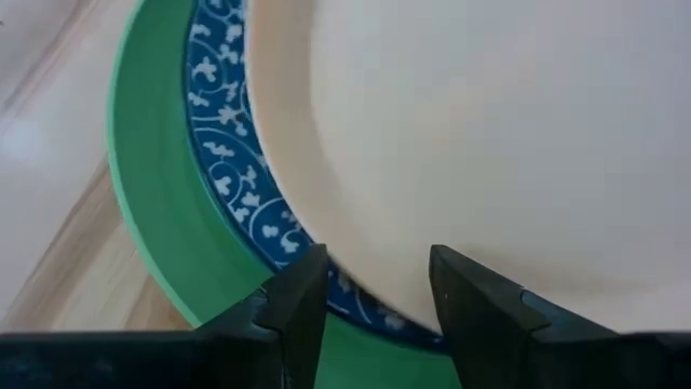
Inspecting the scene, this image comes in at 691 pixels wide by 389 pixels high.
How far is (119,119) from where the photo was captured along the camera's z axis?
0.124 m

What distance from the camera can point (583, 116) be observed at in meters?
0.131

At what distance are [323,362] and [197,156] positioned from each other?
0.277ft

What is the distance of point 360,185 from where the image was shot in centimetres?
12.9

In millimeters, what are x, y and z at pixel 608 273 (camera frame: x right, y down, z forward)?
(88, 26, 118)

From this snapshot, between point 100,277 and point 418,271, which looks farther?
point 100,277

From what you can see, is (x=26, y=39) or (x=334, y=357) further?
(x=26, y=39)

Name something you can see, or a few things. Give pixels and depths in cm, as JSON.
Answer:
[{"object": "blue patterned plate", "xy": [233, 184], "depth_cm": 12.5}, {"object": "big green plate", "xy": [150, 217], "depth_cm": 11.8}]

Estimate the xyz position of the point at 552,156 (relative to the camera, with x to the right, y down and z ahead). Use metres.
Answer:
(0.076, -0.016, 0.130)

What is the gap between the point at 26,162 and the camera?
0.158 meters

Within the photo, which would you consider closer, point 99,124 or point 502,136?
point 502,136

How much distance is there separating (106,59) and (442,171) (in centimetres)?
17.4

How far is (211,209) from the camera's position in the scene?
0.126 metres

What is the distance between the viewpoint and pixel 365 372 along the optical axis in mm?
109

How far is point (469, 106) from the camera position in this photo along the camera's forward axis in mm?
137

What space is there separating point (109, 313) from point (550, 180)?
18.2 centimetres

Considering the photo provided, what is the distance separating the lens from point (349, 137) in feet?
0.443

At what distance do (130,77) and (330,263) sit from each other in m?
0.101
